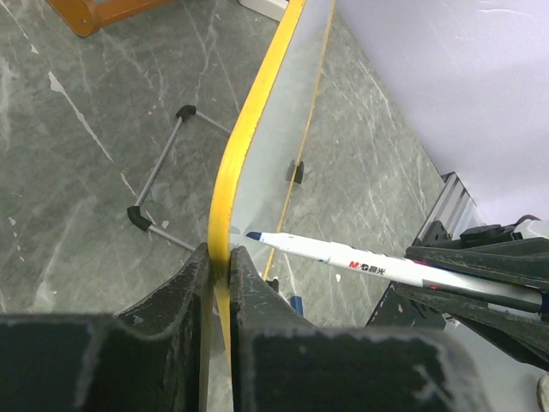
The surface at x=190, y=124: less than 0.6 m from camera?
yep

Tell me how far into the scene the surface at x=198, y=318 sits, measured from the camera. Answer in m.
Somewhere near 0.077 m.

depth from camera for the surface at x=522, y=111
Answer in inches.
Its depth is about 28.1 in.

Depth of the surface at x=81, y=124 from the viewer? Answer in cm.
About 32.5 cm from the camera.

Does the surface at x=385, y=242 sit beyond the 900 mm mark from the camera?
nope

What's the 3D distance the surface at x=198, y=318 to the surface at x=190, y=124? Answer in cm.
Around 35.9 cm, point to point.

